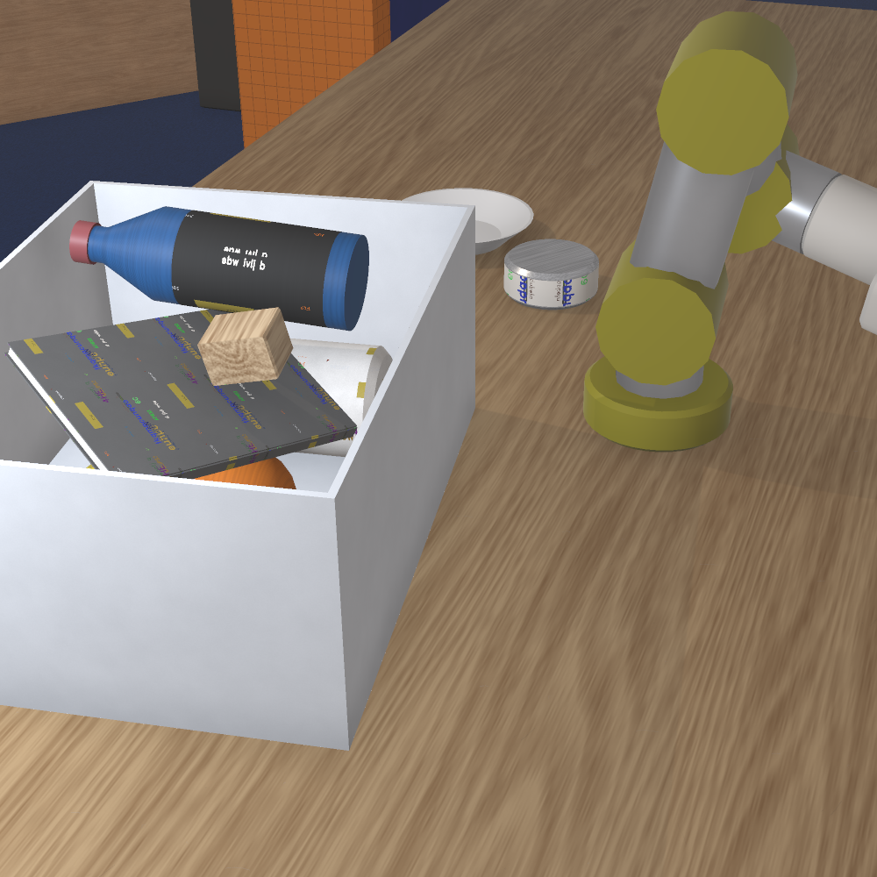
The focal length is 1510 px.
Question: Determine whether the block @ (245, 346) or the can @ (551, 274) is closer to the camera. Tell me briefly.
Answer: That would be the block.

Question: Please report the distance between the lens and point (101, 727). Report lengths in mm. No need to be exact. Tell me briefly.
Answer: Looks like 873 mm.

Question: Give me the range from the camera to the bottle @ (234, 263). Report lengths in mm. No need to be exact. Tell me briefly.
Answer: Close to 1025 mm.

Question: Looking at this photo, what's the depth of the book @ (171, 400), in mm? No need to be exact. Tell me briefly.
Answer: It's about 966 mm away.

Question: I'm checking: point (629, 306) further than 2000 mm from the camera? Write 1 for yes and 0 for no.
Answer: 0

